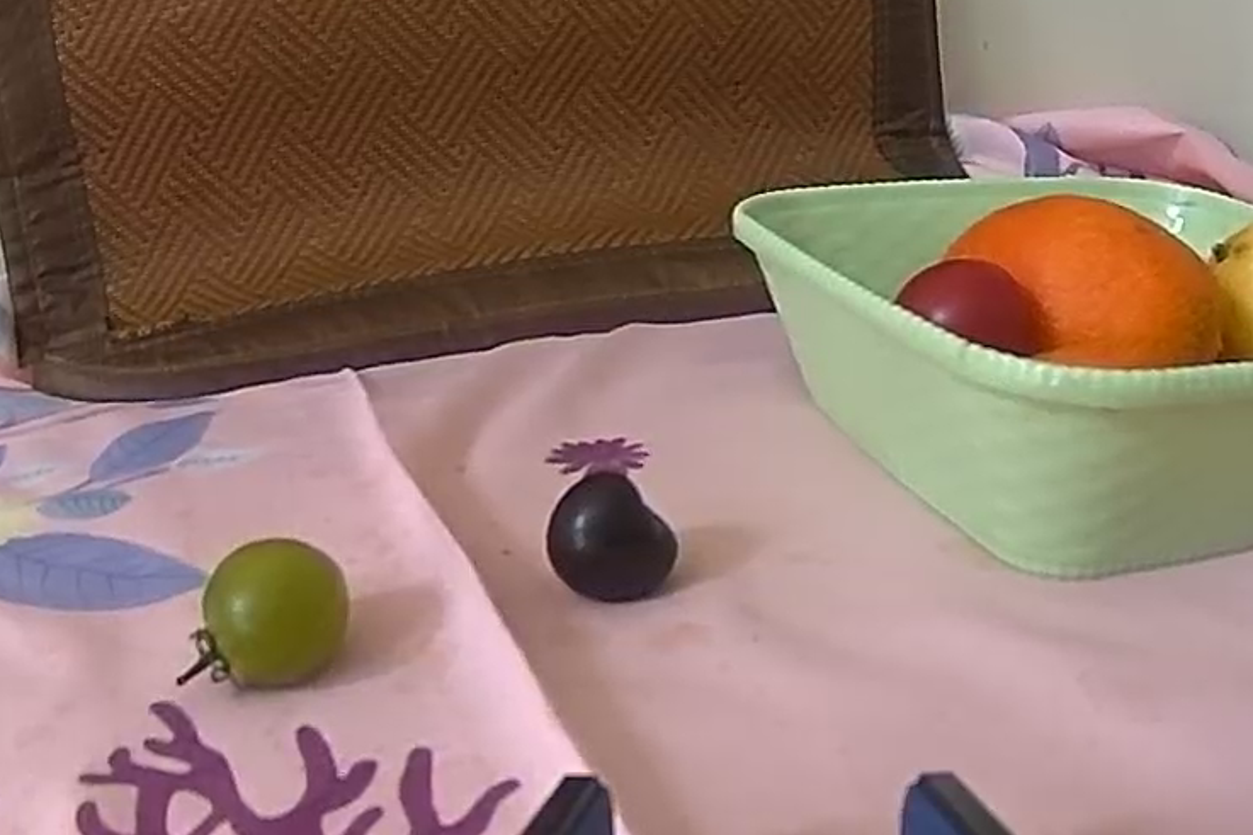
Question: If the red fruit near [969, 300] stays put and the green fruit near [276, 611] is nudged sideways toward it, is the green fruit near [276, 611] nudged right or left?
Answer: right

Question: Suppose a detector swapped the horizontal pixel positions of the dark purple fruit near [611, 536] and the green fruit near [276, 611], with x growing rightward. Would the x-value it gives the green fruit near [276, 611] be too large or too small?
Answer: too large

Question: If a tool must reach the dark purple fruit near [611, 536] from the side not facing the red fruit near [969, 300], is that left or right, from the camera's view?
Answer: left

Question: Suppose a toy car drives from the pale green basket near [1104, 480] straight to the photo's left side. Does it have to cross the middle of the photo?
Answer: yes

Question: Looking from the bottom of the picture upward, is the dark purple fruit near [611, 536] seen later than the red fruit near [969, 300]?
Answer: no

